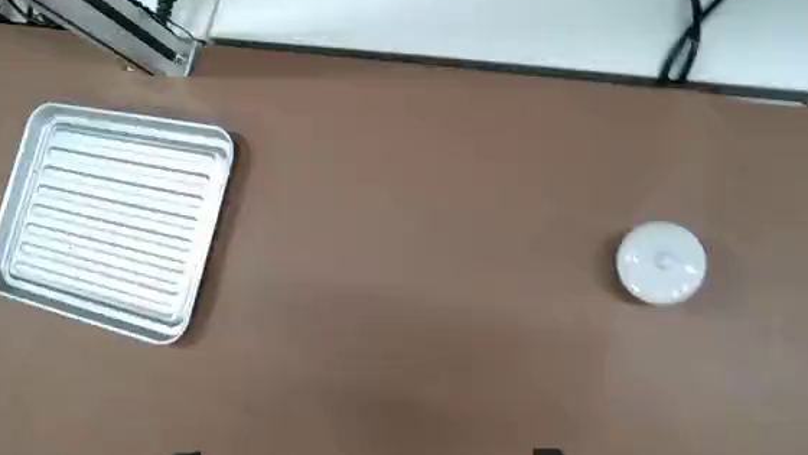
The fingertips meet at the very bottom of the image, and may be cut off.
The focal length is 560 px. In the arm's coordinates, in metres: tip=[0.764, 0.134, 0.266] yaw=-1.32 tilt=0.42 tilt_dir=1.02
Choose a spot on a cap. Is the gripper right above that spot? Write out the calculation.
Cap: pixel (661, 263)
Spot straight below the gripper: (501, 395)
Error right in the image: about 0.107 m
Error up in the image: about 0.082 m
Image right, in the arm's axes = (cos(yaw), sin(yaw)) = (cos(-1.32), sin(-1.32)) = (0.248, -0.969)
Image up, in the arm's axes = (-sin(yaw), cos(yaw)) = (0.969, 0.248)
Move = error right * image right + error up * image up = 0.107 * (0.248, -0.969) + 0.082 * (0.969, 0.248) = (0.106, -0.083) m
New position = tip + move = (0.764, 0.134) + (0.106, -0.083) = (0.870, 0.051) m
Length of the move = sqrt(0.106^2 + (-0.083)^2) = 0.135 m
Lined up (within 0.02 m)? 0.135 >= 0.02, so no
